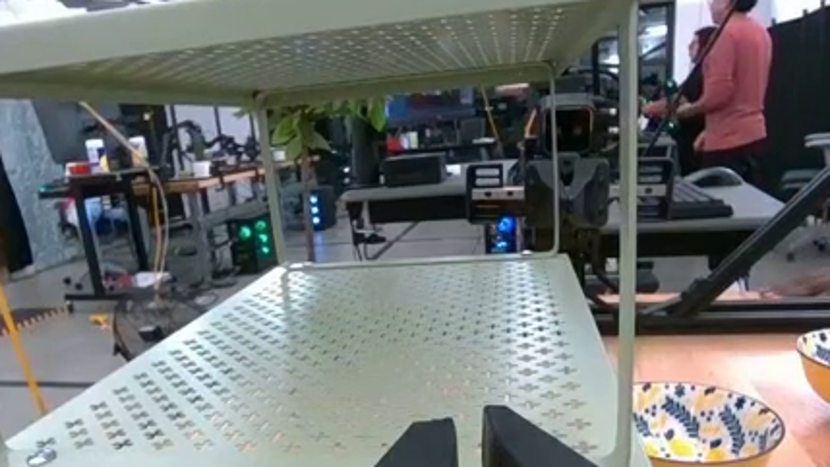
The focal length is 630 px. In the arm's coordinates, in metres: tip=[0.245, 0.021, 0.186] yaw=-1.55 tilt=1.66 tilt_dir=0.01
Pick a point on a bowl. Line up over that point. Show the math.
Bowl: at (711, 431)
Spot straight below the gripper: below the picture
Offset right in the picture ≈ 0.203 m
Offset up in the picture ≈ 0.313 m
Picture right, in the arm's axes = (cos(yaw), sin(yaw)) = (cos(-1.55), sin(-1.55)) = (0.021, -1.000)
Picture up, in the arm's axes = (-sin(yaw), cos(yaw)) = (1.000, 0.021)
Move = offset right · picture right + offset up · picture up = 0.203 · (0.021, -1.000) + 0.313 · (1.000, 0.021) = (0.317, -0.196) m
New position = tip + move = (0.245, 0.021) + (0.317, -0.196) = (0.562, -0.175) m
Distance to move = √(0.317² + (-0.196)²) = 0.373 m
Already lined up (within 0.02 m)? 0.373 ≥ 0.02, so no
